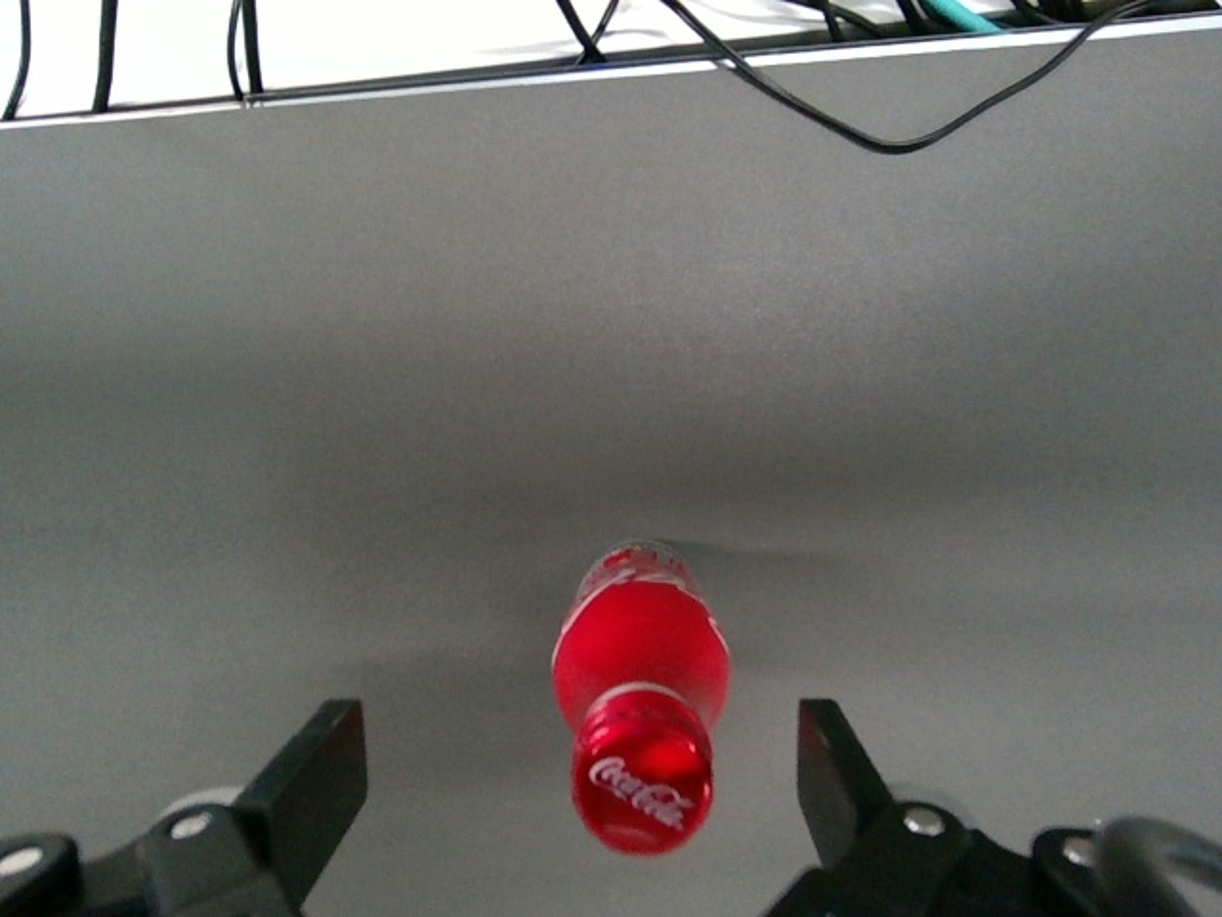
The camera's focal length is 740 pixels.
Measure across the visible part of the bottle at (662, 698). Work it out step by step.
True span ≈ 4.3 cm
Endpoints: (558, 698), (724, 698)
Span in pixels = 724 − 558 = 166 px
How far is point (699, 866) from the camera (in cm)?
31.7
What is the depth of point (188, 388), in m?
0.319
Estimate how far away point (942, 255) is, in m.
0.317
